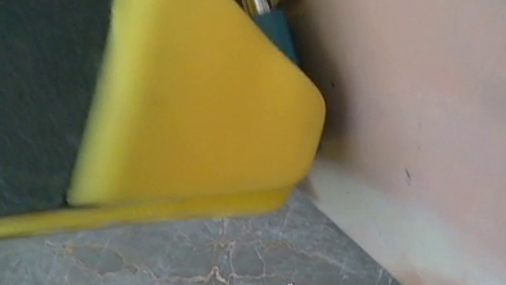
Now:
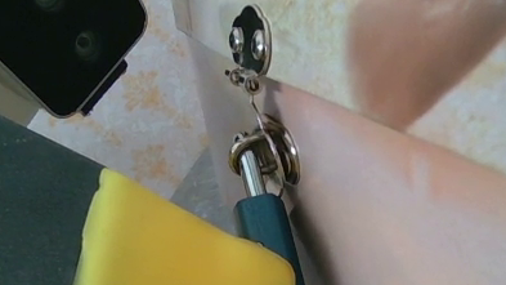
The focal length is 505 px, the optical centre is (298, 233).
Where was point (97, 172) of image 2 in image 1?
moved
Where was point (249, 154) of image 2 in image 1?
moved
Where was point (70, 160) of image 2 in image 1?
moved
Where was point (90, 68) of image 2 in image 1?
out of view
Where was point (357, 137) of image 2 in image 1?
out of view
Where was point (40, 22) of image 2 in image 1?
out of view
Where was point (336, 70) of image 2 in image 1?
out of view
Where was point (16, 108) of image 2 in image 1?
out of view
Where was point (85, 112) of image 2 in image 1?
out of view
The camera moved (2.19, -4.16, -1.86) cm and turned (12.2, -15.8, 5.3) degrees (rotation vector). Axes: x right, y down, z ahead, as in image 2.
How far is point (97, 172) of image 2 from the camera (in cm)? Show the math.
In image 1: it moved, so can't triangulate
Estimated depth ≈ 8.2 cm
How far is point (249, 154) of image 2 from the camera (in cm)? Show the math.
In image 1: it moved, so can't triangulate
Estimated depth ≈ 9.6 cm
